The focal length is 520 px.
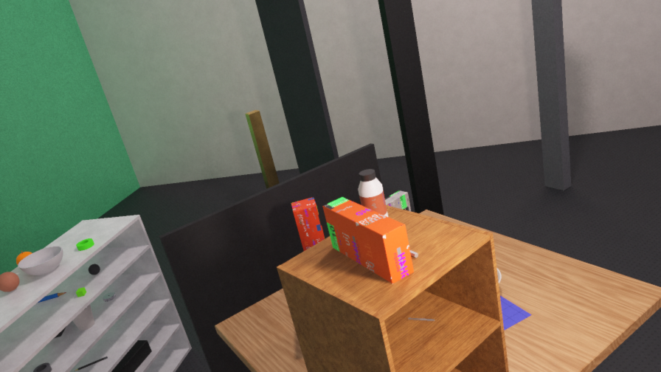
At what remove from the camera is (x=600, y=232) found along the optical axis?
8.459 feet

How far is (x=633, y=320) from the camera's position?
3.699ft

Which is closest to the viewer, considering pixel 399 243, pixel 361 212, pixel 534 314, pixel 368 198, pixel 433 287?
pixel 399 243

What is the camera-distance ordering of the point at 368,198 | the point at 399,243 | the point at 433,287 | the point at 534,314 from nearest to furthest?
the point at 399,243, the point at 368,198, the point at 433,287, the point at 534,314

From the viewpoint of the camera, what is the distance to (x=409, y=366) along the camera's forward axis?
885 millimetres

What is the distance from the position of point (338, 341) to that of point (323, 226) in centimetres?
105.1

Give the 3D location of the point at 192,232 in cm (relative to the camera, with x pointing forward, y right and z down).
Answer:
(163.2, -42.9, 14.4)

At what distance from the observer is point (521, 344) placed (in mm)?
1135

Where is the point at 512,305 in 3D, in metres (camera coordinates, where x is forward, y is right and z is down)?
(1.260, 0.438, 0.287)

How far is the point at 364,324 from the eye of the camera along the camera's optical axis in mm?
771

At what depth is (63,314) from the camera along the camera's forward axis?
1829 millimetres

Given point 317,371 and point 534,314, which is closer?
point 317,371

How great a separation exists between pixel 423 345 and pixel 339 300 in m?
0.224

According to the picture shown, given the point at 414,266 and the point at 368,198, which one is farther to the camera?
the point at 368,198

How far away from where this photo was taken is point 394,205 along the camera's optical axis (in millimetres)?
1524

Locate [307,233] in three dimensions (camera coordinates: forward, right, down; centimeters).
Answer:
(156.7, -6.7, 14.2)

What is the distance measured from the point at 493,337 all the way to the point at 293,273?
39.4cm

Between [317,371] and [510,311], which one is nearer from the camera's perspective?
[317,371]

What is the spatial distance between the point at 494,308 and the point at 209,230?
3.266 feet

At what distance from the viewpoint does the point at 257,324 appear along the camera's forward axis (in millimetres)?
1417

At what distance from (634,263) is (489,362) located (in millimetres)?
1652

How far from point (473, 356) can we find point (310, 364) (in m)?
0.324

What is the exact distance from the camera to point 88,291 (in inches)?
76.57
